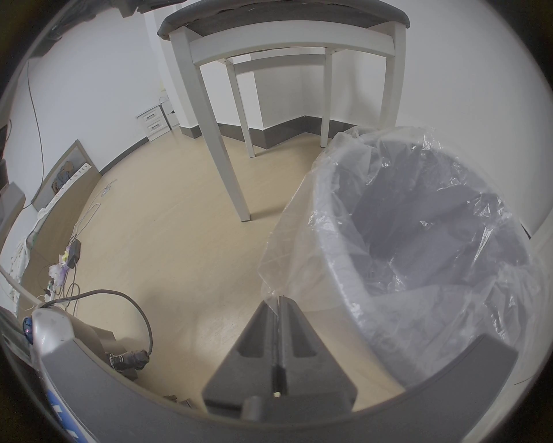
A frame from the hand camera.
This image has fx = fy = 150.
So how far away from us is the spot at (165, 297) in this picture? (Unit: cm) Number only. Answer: 28.2
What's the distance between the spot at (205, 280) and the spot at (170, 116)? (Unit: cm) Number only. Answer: 263.8
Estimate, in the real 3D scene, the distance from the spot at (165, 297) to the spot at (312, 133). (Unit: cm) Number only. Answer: 92.5
